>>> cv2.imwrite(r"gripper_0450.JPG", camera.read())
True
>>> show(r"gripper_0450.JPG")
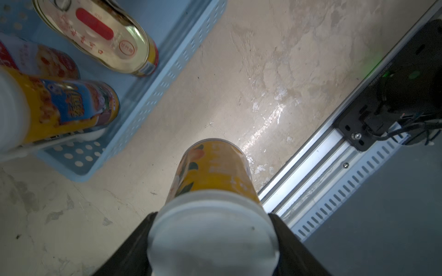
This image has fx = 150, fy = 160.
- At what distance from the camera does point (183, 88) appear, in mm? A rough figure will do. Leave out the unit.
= 241
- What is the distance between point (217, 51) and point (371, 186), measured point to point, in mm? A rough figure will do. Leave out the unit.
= 346
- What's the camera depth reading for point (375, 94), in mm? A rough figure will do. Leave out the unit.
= 241
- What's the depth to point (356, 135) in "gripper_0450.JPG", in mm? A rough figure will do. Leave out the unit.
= 245
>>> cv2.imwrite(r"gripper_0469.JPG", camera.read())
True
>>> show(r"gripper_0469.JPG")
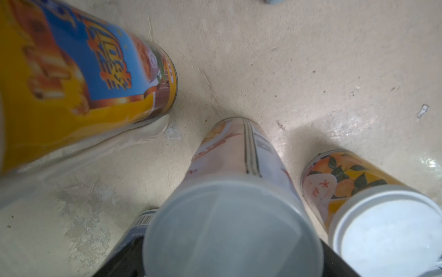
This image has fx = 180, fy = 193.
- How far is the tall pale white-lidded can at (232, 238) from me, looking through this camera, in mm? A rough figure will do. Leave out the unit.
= 60
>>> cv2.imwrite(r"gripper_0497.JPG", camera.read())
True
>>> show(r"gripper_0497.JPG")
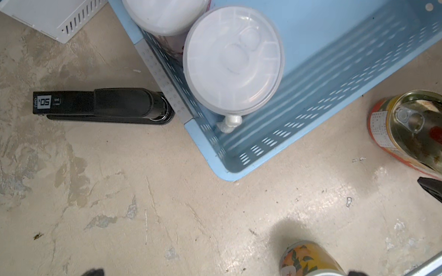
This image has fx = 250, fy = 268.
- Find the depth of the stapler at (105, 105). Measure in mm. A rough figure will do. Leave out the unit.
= 255
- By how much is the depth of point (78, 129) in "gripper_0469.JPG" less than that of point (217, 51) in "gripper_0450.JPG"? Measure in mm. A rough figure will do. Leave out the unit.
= 161
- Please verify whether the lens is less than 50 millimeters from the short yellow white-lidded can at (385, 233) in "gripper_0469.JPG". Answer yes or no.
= No
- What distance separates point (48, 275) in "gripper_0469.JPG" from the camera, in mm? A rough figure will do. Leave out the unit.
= 252
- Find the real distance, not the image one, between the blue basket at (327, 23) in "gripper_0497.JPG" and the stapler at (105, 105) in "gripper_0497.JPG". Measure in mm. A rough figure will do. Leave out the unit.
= 260
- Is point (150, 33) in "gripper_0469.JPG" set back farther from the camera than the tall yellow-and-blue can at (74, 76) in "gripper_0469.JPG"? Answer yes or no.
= Yes
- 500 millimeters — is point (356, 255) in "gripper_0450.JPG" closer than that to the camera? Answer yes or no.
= Yes
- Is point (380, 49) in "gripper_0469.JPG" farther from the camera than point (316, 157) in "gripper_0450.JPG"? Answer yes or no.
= No
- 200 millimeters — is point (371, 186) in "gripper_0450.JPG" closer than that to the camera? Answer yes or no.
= No
